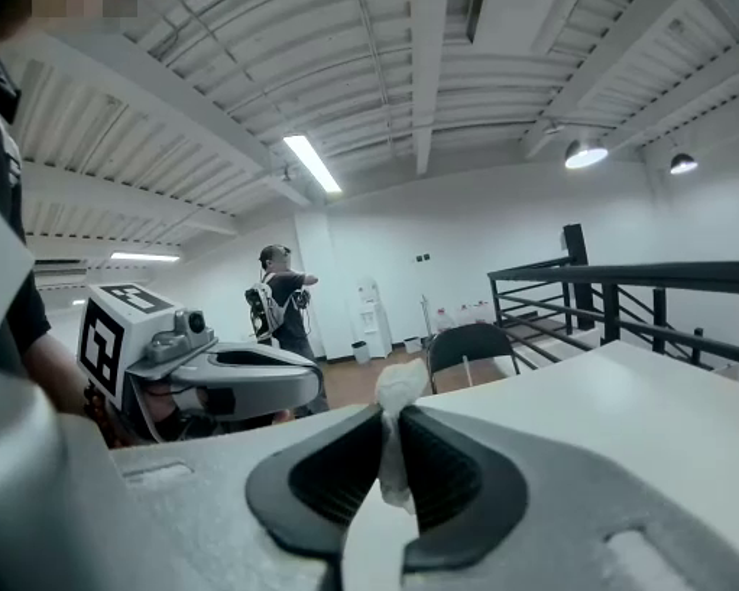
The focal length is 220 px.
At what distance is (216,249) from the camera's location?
12.139ft

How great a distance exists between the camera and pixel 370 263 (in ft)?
10.968

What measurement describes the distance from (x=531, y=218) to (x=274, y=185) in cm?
376.8

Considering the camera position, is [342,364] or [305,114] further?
[342,364]

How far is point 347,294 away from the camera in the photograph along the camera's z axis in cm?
344.2

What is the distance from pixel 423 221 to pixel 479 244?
0.937m

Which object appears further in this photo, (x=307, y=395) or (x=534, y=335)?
(x=534, y=335)

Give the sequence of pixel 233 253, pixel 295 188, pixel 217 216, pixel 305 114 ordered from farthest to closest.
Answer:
1. pixel 233 253
2. pixel 217 216
3. pixel 295 188
4. pixel 305 114

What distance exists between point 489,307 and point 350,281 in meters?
2.188

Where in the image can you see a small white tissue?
(399, 387)

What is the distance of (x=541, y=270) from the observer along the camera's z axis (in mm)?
1099

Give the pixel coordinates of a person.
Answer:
(276, 304)

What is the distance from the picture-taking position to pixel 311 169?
1.953 metres

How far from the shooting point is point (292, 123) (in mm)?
1890

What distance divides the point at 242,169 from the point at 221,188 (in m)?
0.518

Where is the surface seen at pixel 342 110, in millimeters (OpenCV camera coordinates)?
(-325, -1908, 1858)

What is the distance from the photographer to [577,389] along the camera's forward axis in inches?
13.82

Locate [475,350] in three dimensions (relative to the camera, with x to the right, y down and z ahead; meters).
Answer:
(0.528, 0.281, 1.005)

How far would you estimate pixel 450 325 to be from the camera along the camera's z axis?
3.122 m
